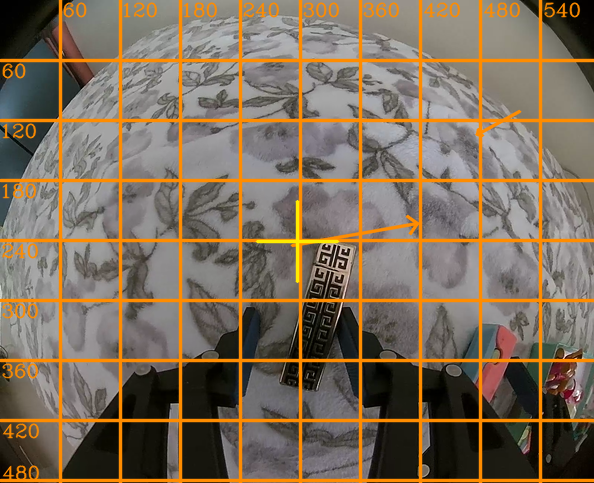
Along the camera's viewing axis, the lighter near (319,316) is 4 in out.
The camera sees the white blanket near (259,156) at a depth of 6 in.
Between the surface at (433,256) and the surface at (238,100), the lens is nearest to the surface at (433,256).
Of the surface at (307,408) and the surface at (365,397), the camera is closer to the surface at (365,397).
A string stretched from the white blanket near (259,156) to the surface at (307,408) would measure 6 in.
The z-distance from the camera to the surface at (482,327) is 4 in.
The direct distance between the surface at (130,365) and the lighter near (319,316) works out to 5 in.
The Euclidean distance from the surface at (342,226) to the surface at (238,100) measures 6 in.
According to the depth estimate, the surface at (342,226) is 5 in from the camera.
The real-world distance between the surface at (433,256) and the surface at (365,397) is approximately 4 in.
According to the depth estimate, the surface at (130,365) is 5 in from the camera.
